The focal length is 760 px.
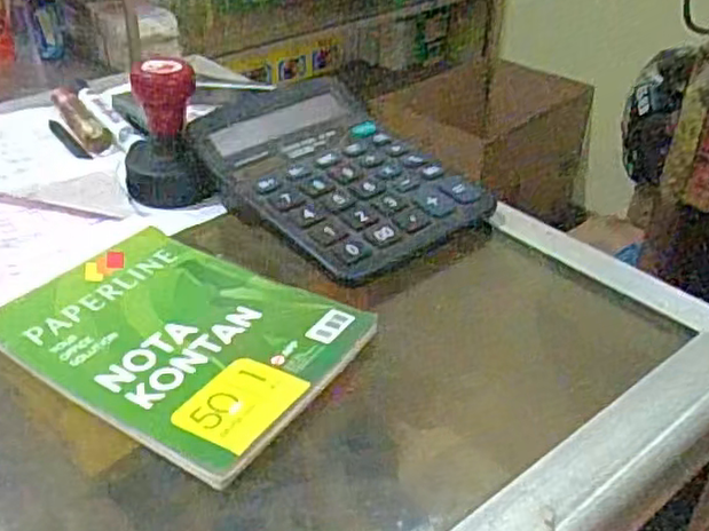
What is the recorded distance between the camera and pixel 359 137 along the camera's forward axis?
452mm

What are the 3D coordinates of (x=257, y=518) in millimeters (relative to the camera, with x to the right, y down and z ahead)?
(-58, 150, 449)

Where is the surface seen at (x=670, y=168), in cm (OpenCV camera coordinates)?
(41.4, -12.7, 102.8)

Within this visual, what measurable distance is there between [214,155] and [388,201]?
0.099 meters

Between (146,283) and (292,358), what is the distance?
0.093 metres

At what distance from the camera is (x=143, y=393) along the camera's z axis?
303 mm

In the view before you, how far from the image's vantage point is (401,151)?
0.441 m

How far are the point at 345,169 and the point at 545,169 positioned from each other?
1420 mm

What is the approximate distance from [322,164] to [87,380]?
7.13 inches

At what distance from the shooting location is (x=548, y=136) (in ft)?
5.727

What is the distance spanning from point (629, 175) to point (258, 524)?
121.4 cm

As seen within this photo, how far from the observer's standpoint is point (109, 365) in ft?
1.033

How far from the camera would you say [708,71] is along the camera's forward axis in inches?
36.30

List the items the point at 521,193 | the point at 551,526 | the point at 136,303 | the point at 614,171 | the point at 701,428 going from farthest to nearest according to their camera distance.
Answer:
the point at 521,193 → the point at 614,171 → the point at 136,303 → the point at 701,428 → the point at 551,526

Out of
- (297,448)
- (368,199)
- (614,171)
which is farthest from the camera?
(614,171)

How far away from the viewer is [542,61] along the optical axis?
5.595ft

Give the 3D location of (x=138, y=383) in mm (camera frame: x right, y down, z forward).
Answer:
(-88, 48, 307)

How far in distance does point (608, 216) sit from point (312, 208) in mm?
1275

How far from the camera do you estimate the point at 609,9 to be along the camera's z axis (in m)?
1.517

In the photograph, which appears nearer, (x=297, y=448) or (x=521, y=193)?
(x=297, y=448)

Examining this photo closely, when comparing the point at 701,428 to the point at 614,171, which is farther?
the point at 614,171

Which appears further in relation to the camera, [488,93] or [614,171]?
[488,93]

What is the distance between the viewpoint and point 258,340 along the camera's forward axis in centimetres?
33.0
